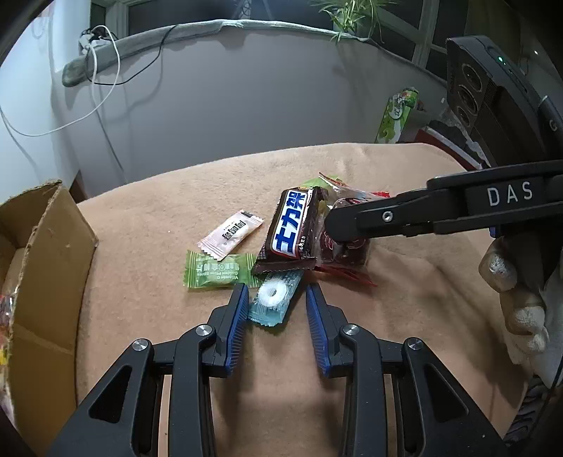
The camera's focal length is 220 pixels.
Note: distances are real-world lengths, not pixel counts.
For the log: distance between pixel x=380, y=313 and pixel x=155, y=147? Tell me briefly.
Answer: Around 635 mm.
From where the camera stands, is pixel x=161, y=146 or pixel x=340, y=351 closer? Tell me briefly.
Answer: pixel x=340, y=351
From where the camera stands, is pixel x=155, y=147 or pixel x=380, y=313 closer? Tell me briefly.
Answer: Should be pixel x=380, y=313.
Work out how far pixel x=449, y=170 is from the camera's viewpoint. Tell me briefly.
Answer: Somewhere near 279 mm.
